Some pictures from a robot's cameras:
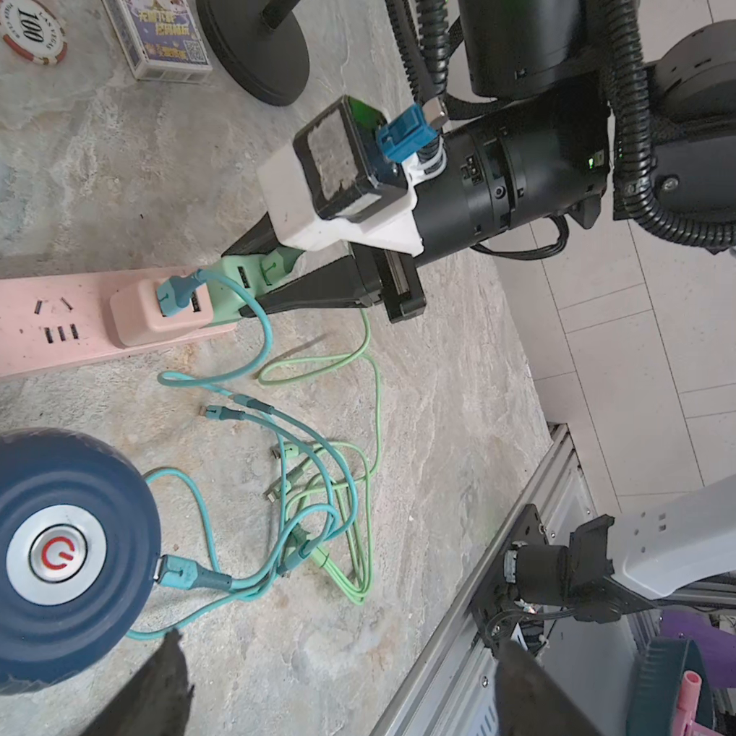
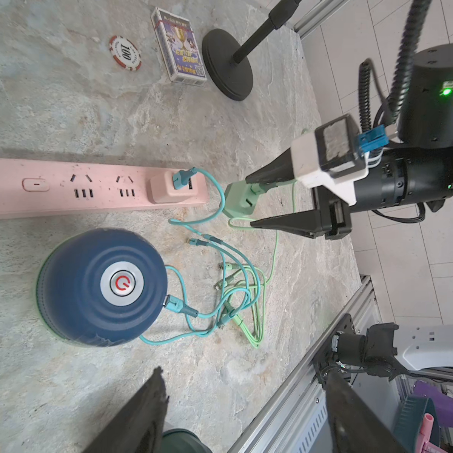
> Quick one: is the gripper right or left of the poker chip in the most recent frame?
right
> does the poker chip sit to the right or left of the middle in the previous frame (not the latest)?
left
